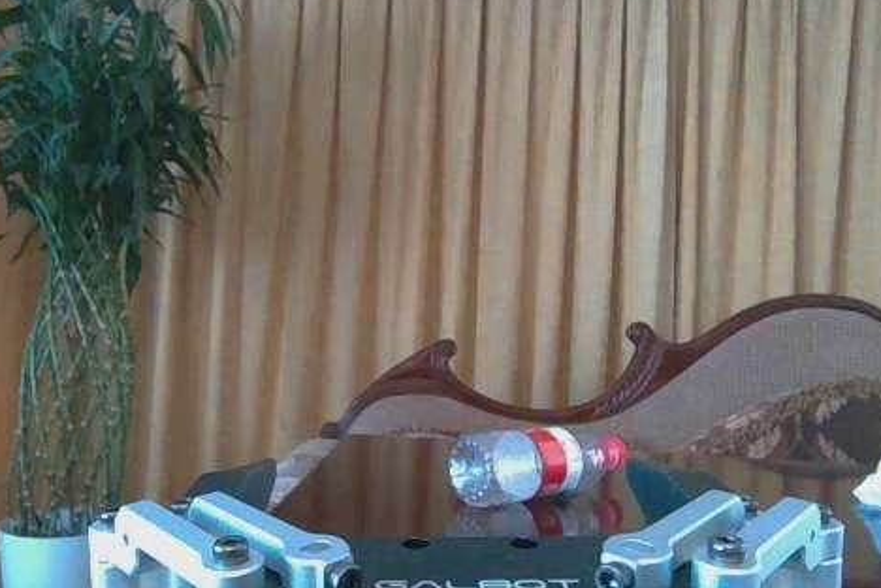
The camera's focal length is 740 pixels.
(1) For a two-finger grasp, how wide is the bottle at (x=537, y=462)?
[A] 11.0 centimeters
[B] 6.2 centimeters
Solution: B
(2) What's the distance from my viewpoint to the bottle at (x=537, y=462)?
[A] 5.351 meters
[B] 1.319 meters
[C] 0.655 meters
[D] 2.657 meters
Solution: C
